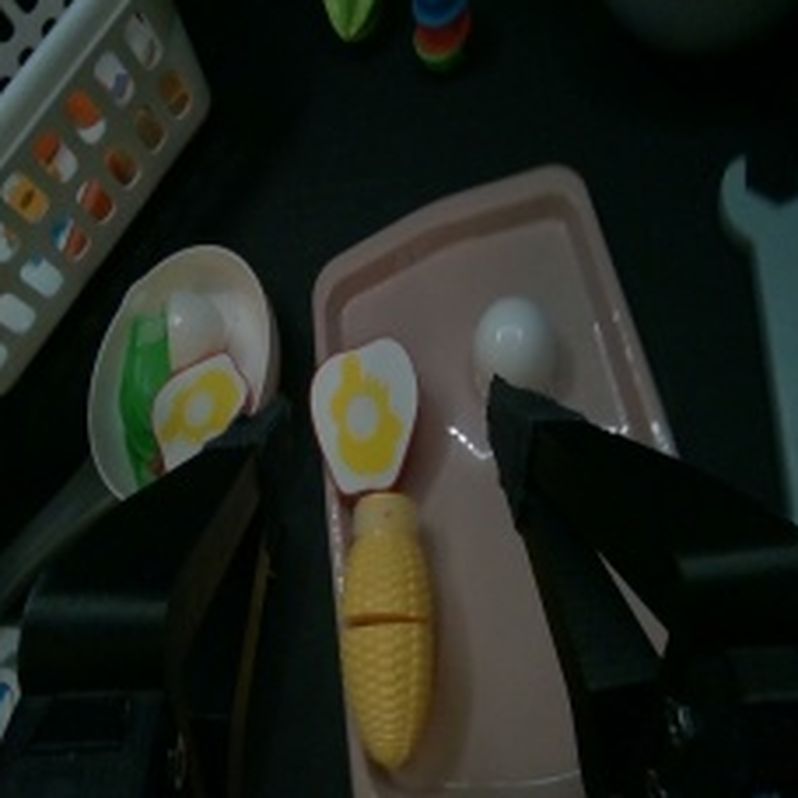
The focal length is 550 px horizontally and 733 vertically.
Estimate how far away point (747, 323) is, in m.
0.232
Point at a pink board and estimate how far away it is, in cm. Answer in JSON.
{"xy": [561, 288], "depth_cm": 26.7}
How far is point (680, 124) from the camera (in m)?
0.273
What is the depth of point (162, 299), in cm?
32.9
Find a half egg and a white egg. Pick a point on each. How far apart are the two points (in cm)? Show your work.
Half egg: pixel (365, 414), depth ≈ 26.3 cm
White egg: pixel (523, 334), depth ≈ 24.2 cm
Offset across the image ≈ 7.5 cm
Depth offset = 26.3 - 24.2 = 2.1 cm
Distance = √(offset across the image² + depth offset²) = √(7.5² + 2.1²) = 7.8 cm
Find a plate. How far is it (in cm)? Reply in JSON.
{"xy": [131, 316], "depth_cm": 33.3}
